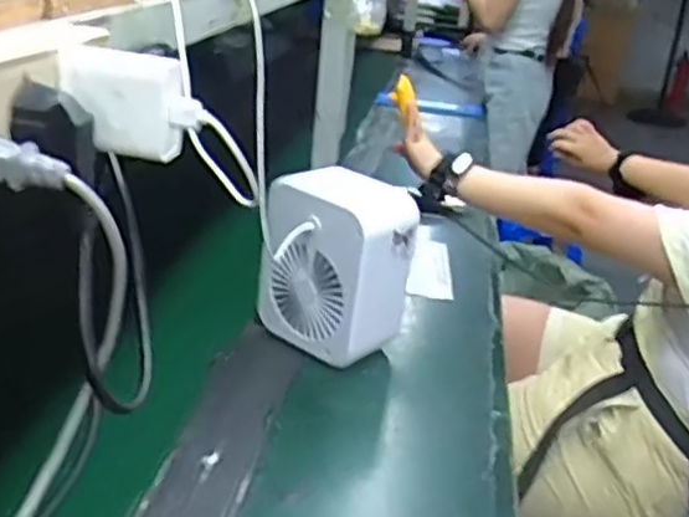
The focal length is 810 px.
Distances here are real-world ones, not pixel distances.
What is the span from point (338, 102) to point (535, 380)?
611 millimetres

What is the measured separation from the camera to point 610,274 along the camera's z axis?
2178 mm

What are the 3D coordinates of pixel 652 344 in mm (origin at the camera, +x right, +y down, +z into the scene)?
(459, 129, 1208)

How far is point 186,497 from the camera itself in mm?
747

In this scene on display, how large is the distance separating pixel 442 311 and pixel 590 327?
10.99 inches

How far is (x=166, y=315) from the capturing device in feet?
3.61

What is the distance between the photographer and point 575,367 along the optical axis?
136.2 cm

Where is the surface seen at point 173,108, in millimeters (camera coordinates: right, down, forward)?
(-87, -76, 410)

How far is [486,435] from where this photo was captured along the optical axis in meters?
0.93

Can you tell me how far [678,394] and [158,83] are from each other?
40.07 inches

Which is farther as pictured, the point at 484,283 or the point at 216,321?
the point at 484,283

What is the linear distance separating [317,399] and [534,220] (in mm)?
482

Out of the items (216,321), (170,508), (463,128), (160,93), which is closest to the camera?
(160,93)

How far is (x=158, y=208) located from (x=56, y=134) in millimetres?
721

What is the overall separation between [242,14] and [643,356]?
79.6 cm

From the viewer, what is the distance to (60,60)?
15.68 inches

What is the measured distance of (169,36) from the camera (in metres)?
0.61

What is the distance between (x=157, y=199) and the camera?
3.510 ft

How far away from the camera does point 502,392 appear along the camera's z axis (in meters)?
1.04

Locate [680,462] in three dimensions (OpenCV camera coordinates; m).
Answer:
(0.502, 0.305, 1.211)

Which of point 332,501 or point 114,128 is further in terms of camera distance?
point 332,501

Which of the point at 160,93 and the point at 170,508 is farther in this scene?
the point at 170,508

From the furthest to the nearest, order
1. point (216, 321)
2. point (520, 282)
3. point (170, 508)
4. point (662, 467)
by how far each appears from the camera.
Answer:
point (520, 282) > point (662, 467) > point (216, 321) > point (170, 508)
